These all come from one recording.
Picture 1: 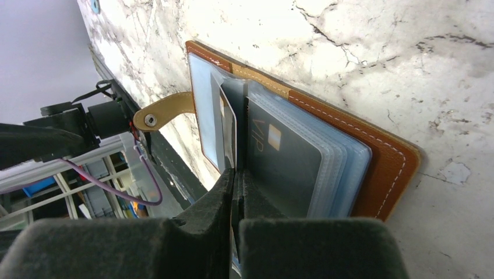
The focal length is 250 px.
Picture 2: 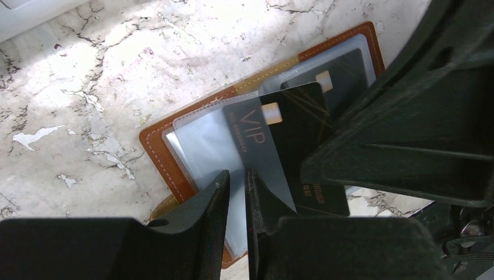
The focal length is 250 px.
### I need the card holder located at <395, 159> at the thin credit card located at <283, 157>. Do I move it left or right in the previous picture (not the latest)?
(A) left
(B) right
(A)

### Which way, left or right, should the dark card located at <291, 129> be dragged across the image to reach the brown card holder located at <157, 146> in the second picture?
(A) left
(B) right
(A)

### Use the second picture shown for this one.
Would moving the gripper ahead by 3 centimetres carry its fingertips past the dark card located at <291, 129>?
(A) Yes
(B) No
(A)

